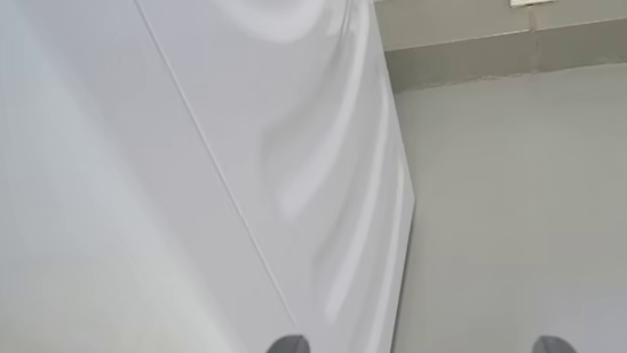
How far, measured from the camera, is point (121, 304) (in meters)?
0.266

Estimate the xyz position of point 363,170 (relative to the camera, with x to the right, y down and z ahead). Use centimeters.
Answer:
(4.4, -0.6, 49.8)

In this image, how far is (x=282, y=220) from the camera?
0.330 meters

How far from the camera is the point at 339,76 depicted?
1.499 ft

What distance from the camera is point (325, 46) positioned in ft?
1.411

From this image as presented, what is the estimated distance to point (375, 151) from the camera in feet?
1.776

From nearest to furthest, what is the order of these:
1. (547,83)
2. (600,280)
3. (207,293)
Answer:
(207,293) < (600,280) < (547,83)

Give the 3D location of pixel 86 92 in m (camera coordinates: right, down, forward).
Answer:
(-0.074, -0.027, 0.204)

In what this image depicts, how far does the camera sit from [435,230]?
670mm

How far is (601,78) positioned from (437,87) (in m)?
0.256

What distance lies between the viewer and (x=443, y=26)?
3.085 ft

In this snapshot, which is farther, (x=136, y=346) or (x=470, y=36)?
(x=470, y=36)

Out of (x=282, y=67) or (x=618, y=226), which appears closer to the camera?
(x=282, y=67)

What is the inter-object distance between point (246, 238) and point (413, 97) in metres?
0.704

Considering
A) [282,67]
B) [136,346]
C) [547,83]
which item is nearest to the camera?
[136,346]

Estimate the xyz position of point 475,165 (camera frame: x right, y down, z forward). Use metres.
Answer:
(0.217, -0.016, 0.745)

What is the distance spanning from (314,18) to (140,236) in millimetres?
236

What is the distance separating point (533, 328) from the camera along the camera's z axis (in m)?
0.512

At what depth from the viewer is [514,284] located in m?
0.565

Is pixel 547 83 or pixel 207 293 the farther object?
pixel 547 83

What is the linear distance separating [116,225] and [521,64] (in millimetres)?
786

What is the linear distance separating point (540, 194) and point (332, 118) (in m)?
0.355

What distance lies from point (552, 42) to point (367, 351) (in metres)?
0.609
